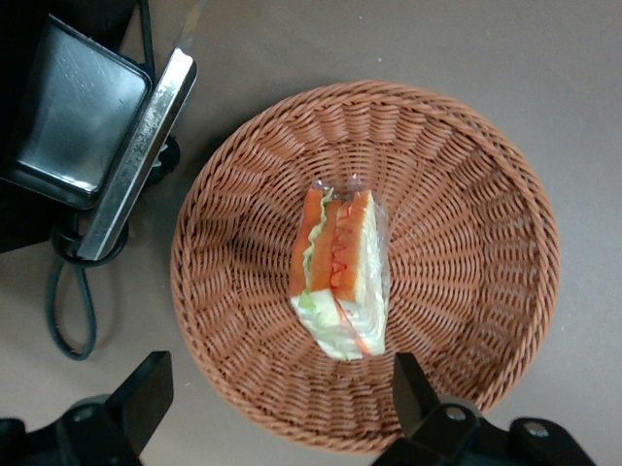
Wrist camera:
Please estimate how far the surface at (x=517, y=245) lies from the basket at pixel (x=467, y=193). 5.5 centimeters
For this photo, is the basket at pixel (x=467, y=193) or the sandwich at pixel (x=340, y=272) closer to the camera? the sandwich
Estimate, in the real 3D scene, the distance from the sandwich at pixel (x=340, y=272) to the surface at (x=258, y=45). 20.8 centimeters
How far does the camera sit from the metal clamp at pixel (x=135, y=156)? 24.5 centimeters
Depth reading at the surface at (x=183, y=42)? 30.6 centimeters
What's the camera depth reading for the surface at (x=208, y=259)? 30.6 centimeters
